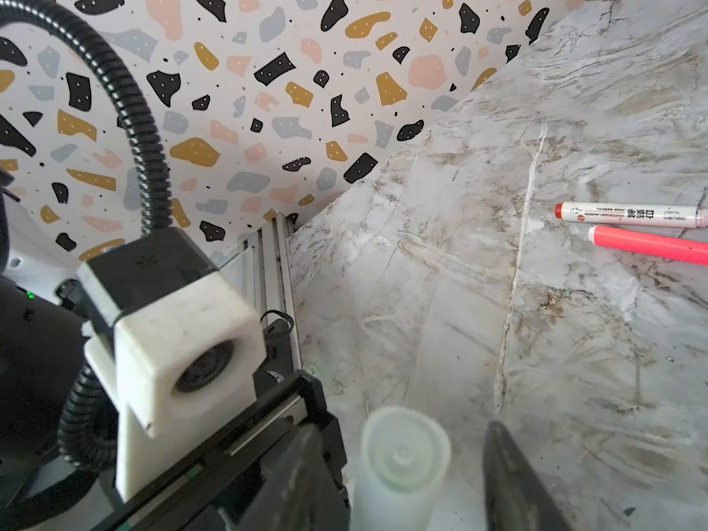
Given that the white-barrelled pen at (646,215) won't move, must the translucent white pen cap at (399,482) go left or right to reach it?
A) left B) right
Answer:
B)
In the photo, is the translucent white pen cap at (399,482) right or left of the pink-red pen at (678,249)?
A) left B) right
Answer:
A)
With the pink-red pen at (678,249) as the reference, is the translucent white pen cap at (399,482) down or up on screen?
A) up B) down
Answer:
B)
Is the pink-red pen at (678,249) supposed to come closer to the camera or go farther from the camera to get to the translucent white pen cap at (399,482)?
A) closer B) farther
Answer:
A)
If someone dragged the white-barrelled pen at (646,215) to the translucent white pen cap at (399,482), would that drag bring the object closer to the camera or farther from it?
A) closer B) farther
Answer:
A)
